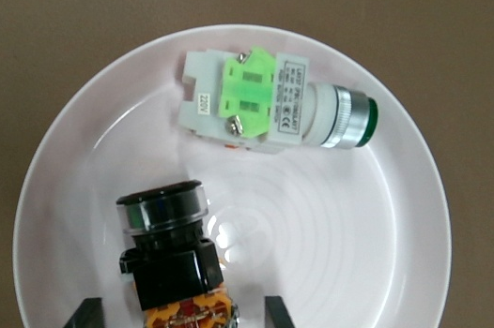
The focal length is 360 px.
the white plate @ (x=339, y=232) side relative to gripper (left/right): Right
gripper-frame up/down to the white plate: 0.03m up
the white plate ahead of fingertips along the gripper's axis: 0.01m
